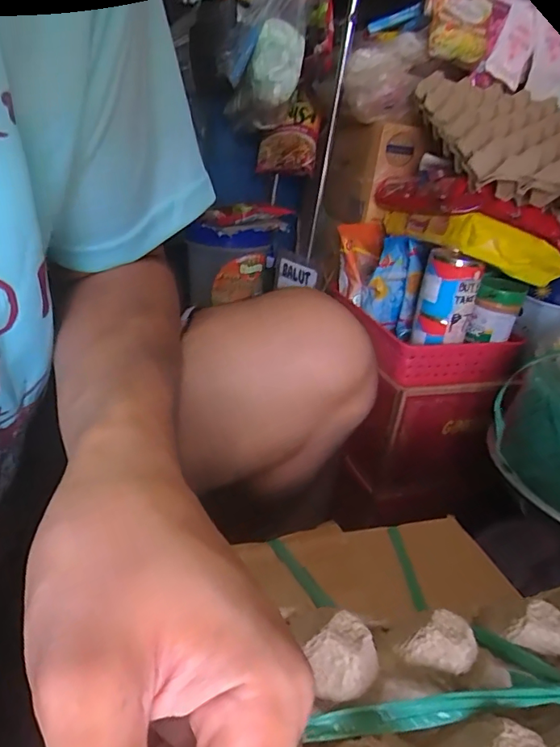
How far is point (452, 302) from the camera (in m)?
0.651
